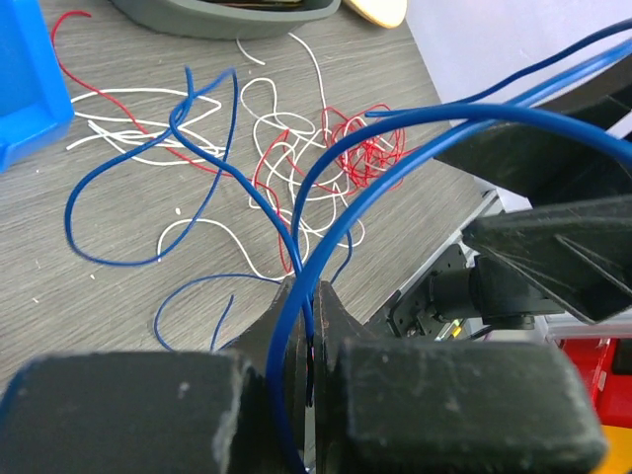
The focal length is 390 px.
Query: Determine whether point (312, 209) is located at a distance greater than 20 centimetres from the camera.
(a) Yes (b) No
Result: (a)
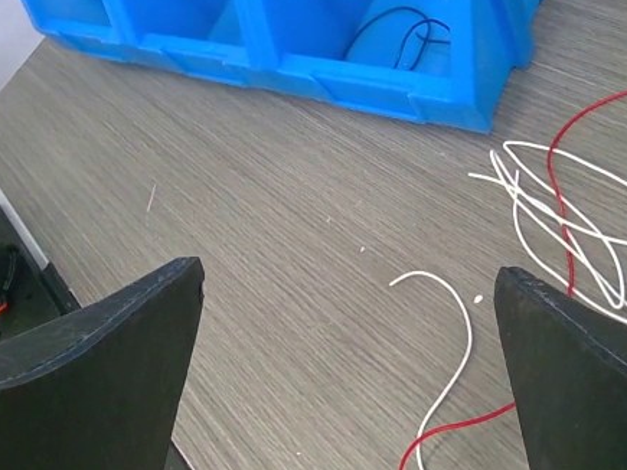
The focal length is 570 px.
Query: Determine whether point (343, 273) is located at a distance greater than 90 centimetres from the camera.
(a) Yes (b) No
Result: (b)
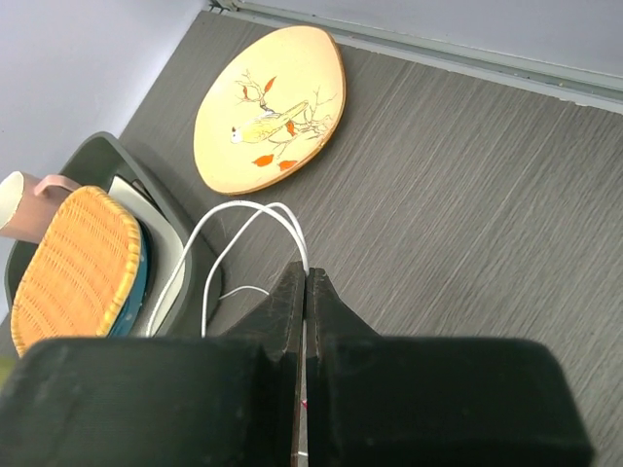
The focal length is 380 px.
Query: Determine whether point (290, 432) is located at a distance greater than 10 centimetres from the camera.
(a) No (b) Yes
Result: (a)
